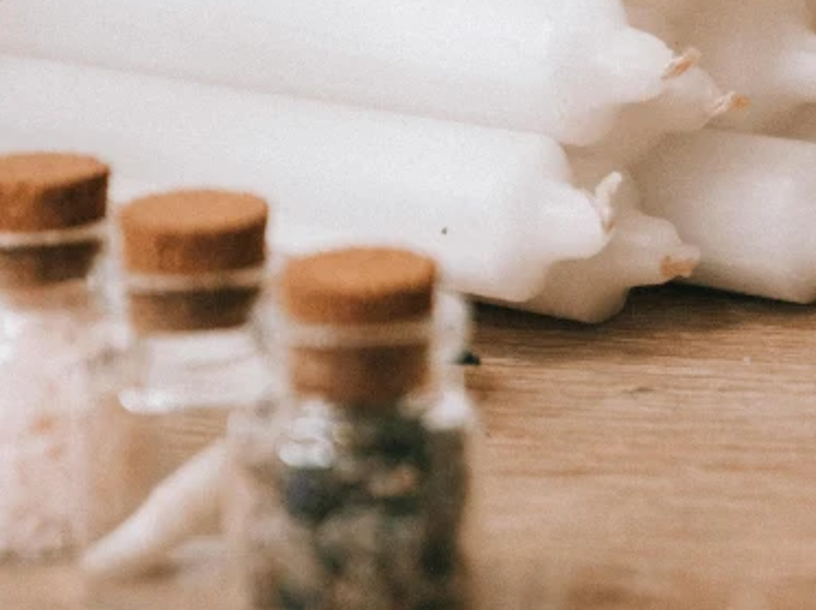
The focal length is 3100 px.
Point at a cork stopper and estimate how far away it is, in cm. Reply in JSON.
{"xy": [359, 324], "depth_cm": 34.4}
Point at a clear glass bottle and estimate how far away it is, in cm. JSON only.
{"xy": [357, 479], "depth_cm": 34.2}
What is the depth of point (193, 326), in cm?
37.0
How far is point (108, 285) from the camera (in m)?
0.376
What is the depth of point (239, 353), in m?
0.373
